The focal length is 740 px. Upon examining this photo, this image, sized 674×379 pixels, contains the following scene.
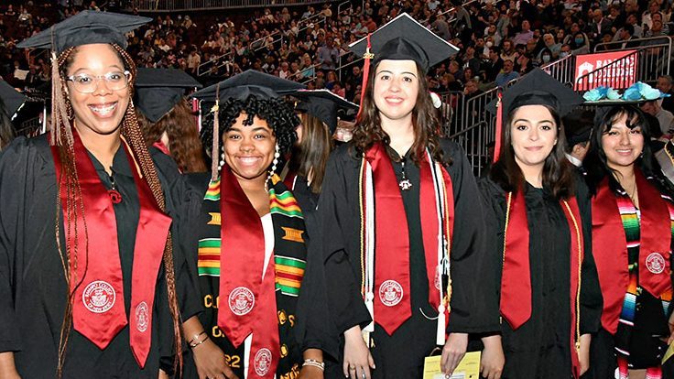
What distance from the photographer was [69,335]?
2.66 m

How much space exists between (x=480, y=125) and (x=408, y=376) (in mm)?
9877

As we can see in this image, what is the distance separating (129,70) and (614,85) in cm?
1049

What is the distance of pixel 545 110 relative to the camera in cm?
397

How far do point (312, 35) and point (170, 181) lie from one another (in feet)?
63.2

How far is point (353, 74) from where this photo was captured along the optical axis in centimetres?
1706

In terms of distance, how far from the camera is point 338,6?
23.3m

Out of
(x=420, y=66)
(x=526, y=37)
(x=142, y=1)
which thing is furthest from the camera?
(x=142, y=1)

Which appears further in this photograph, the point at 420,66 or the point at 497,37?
the point at 497,37

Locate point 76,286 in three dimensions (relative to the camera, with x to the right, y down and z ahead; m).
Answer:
(-0.93, 0.35, 2.64)

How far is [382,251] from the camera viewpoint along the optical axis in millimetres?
3369

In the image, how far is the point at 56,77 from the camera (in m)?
2.78

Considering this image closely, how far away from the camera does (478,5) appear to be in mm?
17688

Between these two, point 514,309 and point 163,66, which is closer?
point 514,309

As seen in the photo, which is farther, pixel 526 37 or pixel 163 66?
pixel 163 66

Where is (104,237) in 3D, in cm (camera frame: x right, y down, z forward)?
(-85, 18, 270)

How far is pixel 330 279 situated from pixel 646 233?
2063 mm

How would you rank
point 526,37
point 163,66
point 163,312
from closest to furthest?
point 163,312 < point 526,37 < point 163,66

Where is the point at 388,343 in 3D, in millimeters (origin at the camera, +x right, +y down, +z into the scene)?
(239, 712, 3400)

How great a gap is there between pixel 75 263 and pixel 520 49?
12542 mm

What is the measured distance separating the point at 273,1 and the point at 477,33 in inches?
492

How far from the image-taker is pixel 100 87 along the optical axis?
2.81m

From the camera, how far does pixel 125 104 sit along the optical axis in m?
2.91
